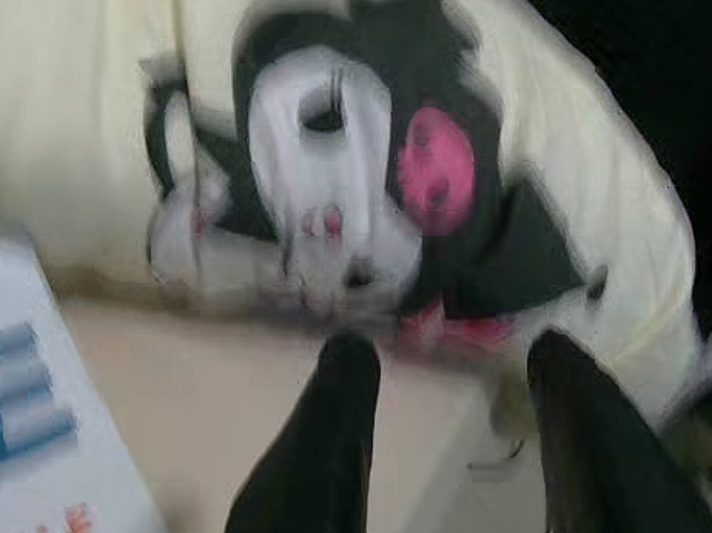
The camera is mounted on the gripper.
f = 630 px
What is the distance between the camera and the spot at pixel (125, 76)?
About 21.7 centimetres.
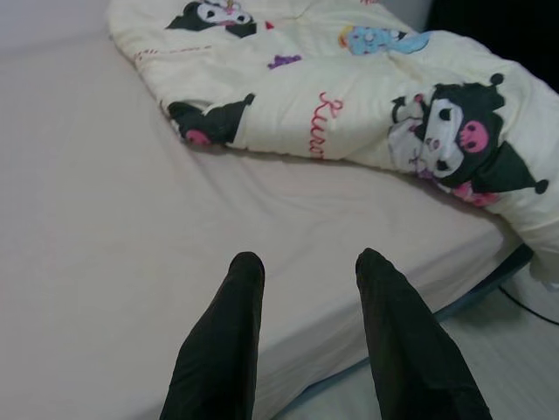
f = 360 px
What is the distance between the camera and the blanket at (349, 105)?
About 49.1 centimetres.
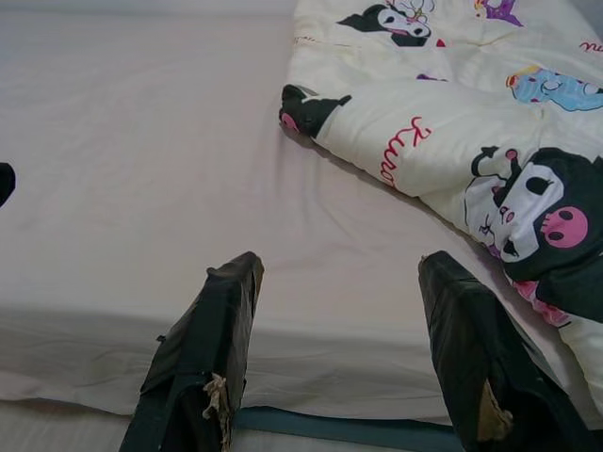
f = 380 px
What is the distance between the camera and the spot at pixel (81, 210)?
About 53.6 centimetres.
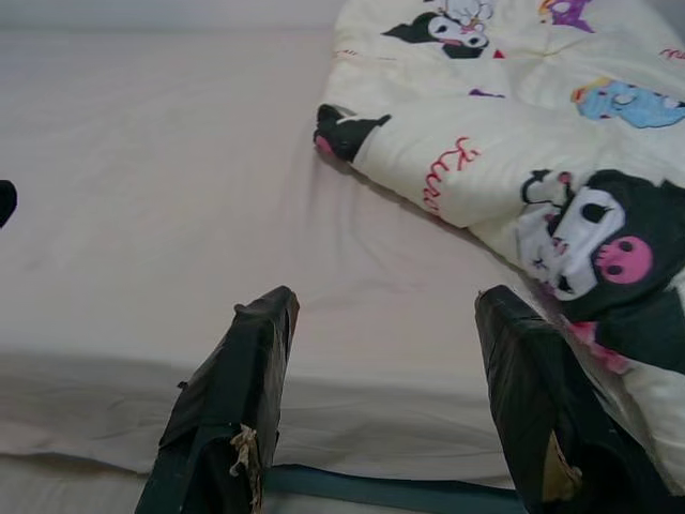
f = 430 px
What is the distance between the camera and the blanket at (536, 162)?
About 42.5 centimetres.
